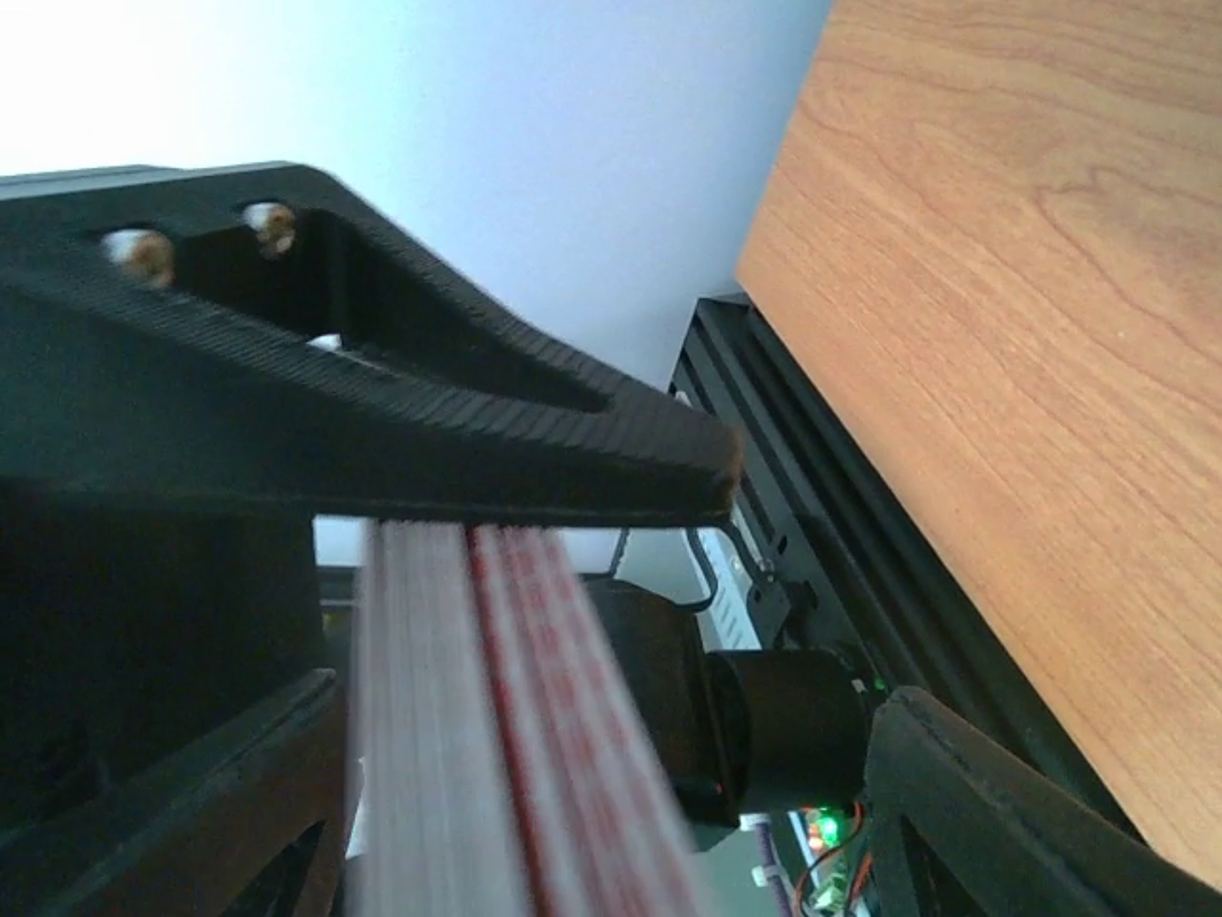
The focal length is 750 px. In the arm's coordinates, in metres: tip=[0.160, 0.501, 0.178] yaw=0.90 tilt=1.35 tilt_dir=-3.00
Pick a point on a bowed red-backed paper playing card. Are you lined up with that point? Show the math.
Bowed red-backed paper playing card: at (548, 755)
Spot straight below the gripper: right of the picture
Offset right in the picture ≈ 0.043 m (as if seen from straight overhead; perspective puts the point's pixel left of the landing spot)
Offset up in the picture ≈ 0.001 m
Picture right, in the arm's axes = (cos(yaw), sin(yaw)) = (cos(0.90), sin(0.90)) = (0.622, 0.783)
Picture up, in the arm's axes = (-sin(yaw), cos(yaw)) = (-0.783, 0.622)
Move = offset right × picture right + offset up × picture up = 0.043 × (0.622, 0.783) + 0.001 × (-0.783, 0.622) = (0.026, 0.034) m
New position = tip + move = (0.160, 0.501) + (0.026, 0.034) = (0.186, 0.535) m
Length of the move = √(0.026² + 0.034²) = 0.043 m
Lined up (within 0.02 m)? 0.043 ≥ 0.02, so no
